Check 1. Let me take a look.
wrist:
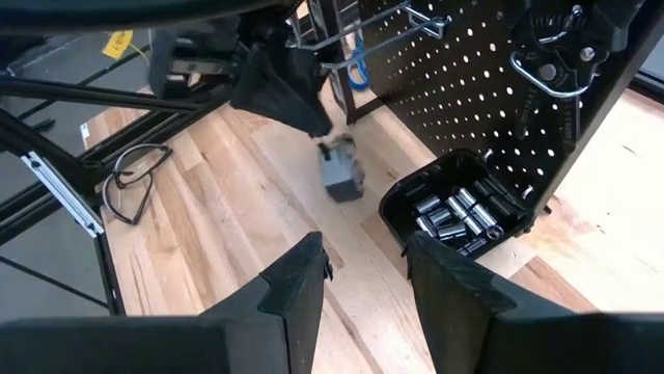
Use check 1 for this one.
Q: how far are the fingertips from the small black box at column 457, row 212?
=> About 10.3 in.
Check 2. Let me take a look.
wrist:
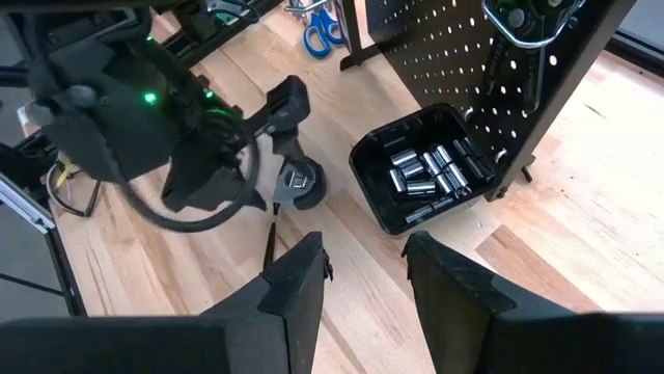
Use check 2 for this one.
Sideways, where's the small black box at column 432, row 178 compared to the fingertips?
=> 3.2 in right.
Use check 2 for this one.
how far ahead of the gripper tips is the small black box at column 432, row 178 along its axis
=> About 8.7 in.
